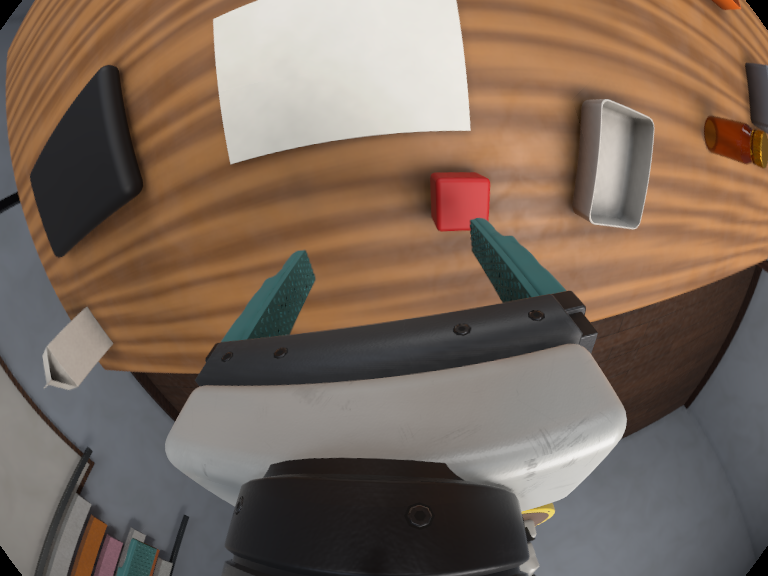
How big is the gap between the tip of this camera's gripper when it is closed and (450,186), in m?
0.070

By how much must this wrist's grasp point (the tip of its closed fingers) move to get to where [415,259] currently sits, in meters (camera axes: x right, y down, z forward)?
(0.028, -0.002, 0.086)

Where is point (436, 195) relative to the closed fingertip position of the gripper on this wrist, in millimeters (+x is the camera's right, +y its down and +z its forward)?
(37, -45, 19)

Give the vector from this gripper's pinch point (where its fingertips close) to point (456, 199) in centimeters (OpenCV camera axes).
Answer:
(5.2, -4.2, 1.7)

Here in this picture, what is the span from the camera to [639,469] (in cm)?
173.3

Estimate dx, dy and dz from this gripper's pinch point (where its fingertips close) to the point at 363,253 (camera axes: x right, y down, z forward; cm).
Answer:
(-2.3, -0.8, 8.4)

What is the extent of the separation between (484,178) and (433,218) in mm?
56

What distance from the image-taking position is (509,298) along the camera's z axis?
0.114m

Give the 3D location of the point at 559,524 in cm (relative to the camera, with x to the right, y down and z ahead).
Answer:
(178.5, 240.5, 169.0)

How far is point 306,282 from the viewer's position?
17.6 centimetres

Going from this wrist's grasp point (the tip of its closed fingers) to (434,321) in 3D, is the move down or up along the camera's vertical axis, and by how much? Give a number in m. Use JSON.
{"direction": "down", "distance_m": 0.034}

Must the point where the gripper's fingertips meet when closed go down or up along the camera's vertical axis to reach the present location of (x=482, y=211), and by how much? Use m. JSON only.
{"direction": "up", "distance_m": 0.035}

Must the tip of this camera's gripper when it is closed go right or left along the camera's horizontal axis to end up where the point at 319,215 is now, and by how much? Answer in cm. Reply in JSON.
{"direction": "left", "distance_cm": 6.3}

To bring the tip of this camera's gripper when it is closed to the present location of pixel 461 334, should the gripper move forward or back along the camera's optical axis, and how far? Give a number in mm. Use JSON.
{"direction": "back", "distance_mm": 117}

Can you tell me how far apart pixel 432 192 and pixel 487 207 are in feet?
0.156

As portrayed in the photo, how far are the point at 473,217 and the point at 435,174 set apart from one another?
4.8 cm

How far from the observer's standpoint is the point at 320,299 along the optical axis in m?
0.297

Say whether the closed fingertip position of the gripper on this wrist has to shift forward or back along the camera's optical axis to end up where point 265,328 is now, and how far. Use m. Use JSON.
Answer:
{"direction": "back", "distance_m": 0.064}

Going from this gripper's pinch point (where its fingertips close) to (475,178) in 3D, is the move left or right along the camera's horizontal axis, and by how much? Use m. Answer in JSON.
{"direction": "right", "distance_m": 0.067}

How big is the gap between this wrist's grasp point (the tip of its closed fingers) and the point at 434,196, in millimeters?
66
